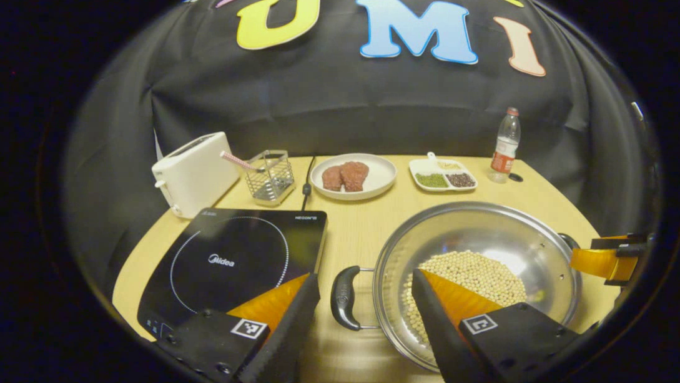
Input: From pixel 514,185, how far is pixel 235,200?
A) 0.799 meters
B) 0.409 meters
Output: A
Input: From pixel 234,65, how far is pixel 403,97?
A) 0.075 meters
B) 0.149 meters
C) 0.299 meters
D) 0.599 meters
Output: D
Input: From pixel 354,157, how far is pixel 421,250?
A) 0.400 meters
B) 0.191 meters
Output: A
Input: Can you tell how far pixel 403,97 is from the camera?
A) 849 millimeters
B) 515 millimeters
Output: B
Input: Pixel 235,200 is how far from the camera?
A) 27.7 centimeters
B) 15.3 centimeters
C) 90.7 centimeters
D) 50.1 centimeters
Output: D
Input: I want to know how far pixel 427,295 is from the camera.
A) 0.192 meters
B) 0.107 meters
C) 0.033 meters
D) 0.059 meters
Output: B
